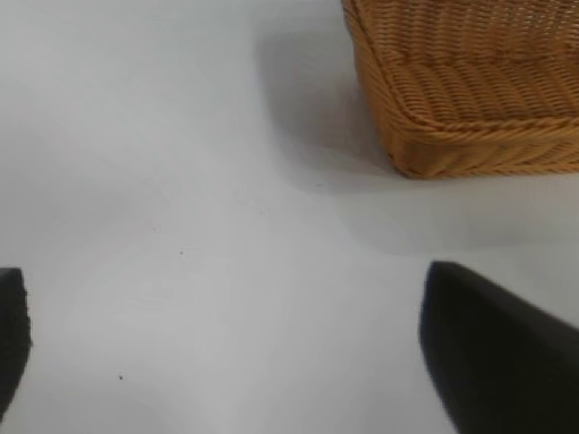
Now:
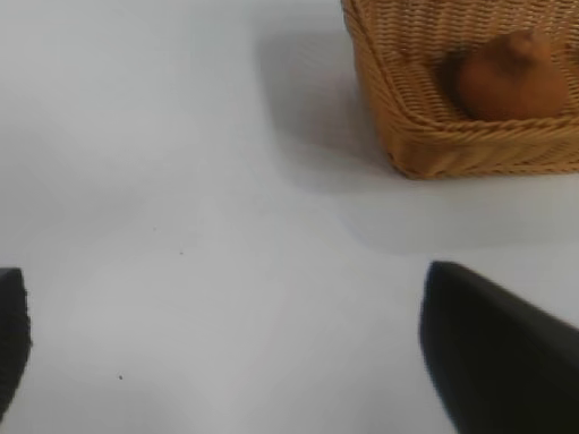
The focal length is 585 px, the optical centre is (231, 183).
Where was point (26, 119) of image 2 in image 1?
[26, 119]
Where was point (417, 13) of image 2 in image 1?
[417, 12]
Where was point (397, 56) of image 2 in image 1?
[397, 55]
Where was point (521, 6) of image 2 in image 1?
[522, 5]
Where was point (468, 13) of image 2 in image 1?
[468, 12]
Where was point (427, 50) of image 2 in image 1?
[428, 50]
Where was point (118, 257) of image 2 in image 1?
[118, 258]
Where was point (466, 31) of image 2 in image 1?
[466, 31]
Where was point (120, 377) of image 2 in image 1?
[120, 377]
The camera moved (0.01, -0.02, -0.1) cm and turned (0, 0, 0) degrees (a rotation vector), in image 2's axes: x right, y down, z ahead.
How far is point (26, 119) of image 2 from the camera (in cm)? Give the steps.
Match in image 1: (26, 119)
Lens distortion: small
Without the rotation = (26, 119) rotated by (0, 0, 0) degrees = (26, 119)
Disparity in x = 26 − 26 = 0 px, too small to triangulate
Depth ≈ 51.2 cm
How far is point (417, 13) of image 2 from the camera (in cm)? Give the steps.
Match in image 1: (417, 12)
Lens distortion: small
Without the rotation = (417, 12) rotated by (0, 0, 0) degrees = (417, 12)
Disparity in y = 12 − 13 = -1 px, too small to triangulate
Depth ≈ 53.4 cm
